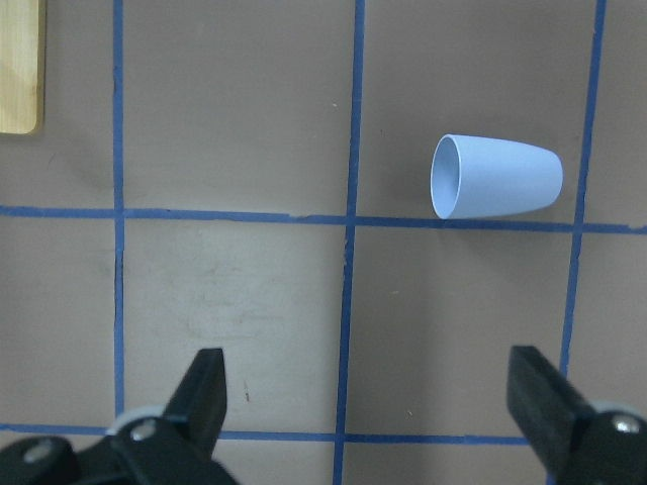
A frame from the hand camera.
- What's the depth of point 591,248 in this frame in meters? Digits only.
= 0.497
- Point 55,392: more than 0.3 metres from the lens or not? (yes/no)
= yes
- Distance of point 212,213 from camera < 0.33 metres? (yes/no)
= no
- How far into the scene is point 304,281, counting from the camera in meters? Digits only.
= 0.494
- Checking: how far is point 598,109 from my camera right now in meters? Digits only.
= 0.489
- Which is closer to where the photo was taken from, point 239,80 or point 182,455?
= point 182,455
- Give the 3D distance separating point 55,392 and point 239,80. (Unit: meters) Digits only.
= 0.381
